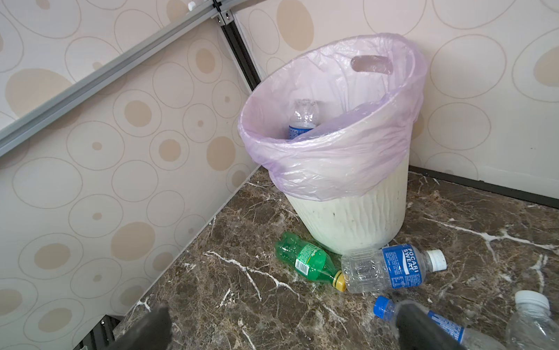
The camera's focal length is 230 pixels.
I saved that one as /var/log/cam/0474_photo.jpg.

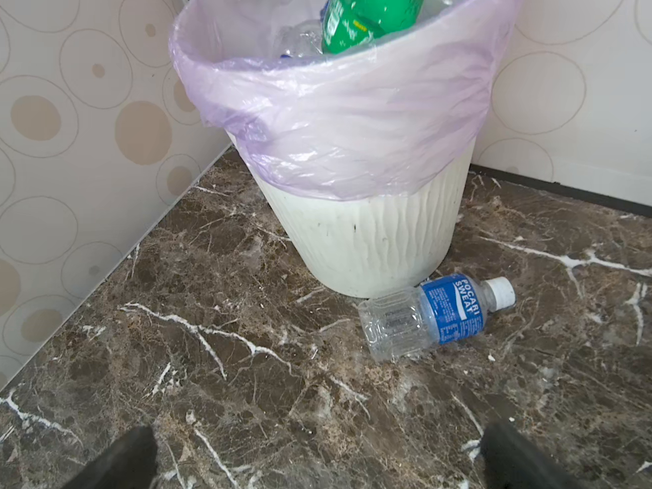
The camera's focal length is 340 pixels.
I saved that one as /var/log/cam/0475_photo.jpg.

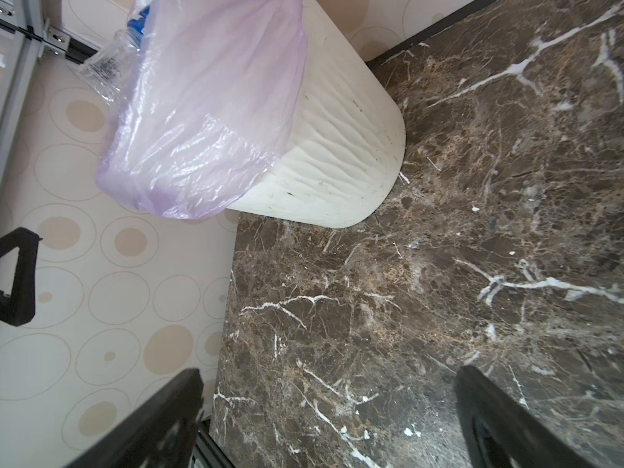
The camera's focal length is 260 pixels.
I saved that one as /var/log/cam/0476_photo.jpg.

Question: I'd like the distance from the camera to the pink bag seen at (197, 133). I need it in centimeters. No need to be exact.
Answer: 19

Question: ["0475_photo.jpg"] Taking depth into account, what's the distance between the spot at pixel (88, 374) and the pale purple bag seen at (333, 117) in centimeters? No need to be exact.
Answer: 49

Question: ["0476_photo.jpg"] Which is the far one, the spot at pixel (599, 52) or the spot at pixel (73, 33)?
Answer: spot at pixel (73, 33)

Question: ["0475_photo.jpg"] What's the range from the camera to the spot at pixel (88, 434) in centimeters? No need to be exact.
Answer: 42

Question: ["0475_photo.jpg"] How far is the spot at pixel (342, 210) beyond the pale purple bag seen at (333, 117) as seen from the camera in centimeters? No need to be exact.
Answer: 9

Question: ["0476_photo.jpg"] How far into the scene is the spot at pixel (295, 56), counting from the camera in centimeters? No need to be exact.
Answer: 20

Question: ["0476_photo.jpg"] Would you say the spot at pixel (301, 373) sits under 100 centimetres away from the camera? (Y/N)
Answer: Y

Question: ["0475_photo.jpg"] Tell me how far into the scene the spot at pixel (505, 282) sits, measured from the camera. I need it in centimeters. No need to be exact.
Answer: 36

